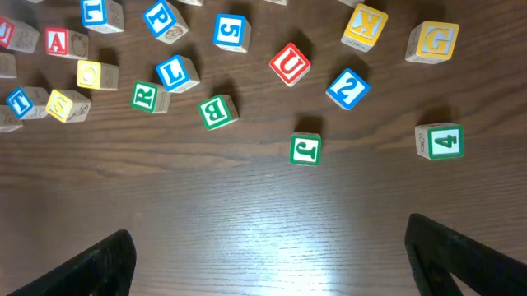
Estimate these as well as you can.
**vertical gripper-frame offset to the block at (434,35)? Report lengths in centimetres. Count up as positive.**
6.3

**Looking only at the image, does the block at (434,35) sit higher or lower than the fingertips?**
higher

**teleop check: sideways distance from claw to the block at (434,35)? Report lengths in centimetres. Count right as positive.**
15.3

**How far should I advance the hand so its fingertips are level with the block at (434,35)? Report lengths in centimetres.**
18.4

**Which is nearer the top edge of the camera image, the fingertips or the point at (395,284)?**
the fingertips

